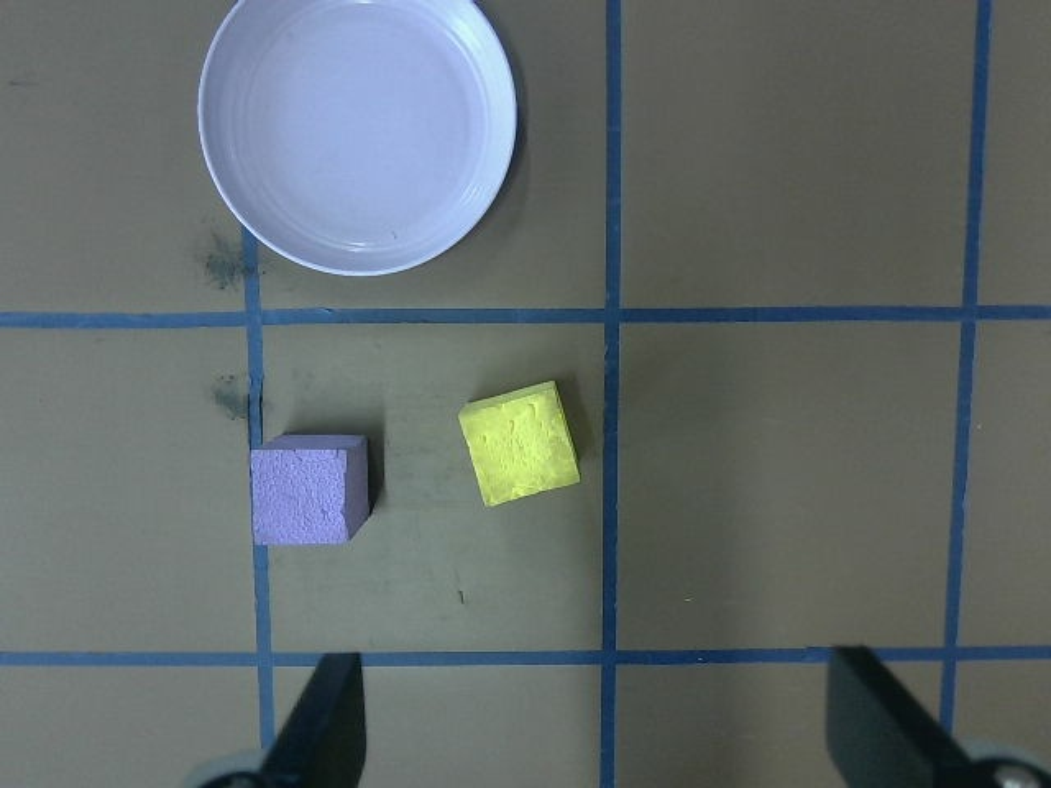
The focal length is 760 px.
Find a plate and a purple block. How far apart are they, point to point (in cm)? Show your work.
Plate: at (355, 122), depth: about 49.3 cm
Purple block: at (307, 476), depth: about 45.5 cm
Offset in the image plane: about 22.7 cm
Depth offset = 49.3 - 45.5 = 3.8 cm
Straight-line distance = sqrt(offset in the image plane^2 + depth offset^2) = sqrt(22.7^2 + 3.8^2) = 23.0 cm
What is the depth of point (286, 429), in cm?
51.4
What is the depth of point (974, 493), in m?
0.519
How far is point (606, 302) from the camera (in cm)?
50.7
